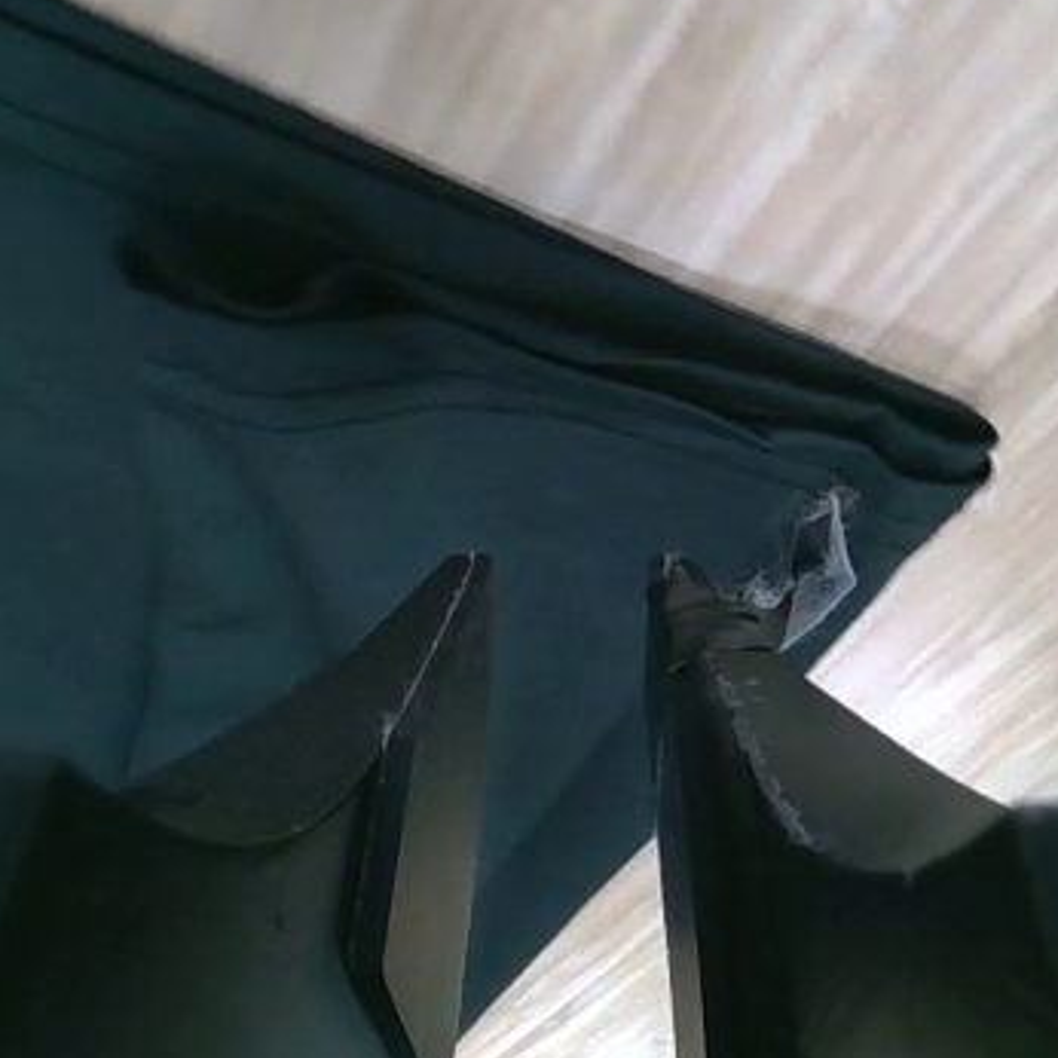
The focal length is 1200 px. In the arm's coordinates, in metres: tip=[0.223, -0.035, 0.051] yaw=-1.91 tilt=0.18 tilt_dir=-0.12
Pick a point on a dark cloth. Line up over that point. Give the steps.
Dark cloth: pixel (56, 386)
Spot straight below the gripper: (583, 368)
Gap right in the picture ≈ -0.083 m
Gap up in the picture ≈ -0.005 m
Picture right, in the arm's axes = (cos(yaw), sin(yaw)) = (cos(-1.91), sin(-1.91)) = (-0.333, -0.943)
Picture up, in the arm's axes = (-sin(yaw), cos(yaw)) = (0.943, -0.333)
Move = gap right × picture right + gap up × picture up = -0.083 × (-0.333, -0.943) + (-0.005) × (0.943, -0.333) = (0.023, 0.080) m
New position = tip + move = (0.223, -0.035) + (0.023, 0.080) = (0.246, 0.045) m
Distance to move = √(0.023² + 0.080²) = 0.083 m
Lined up to begin with (within 0.02 m)? 0.083 ≥ 0.02, so no
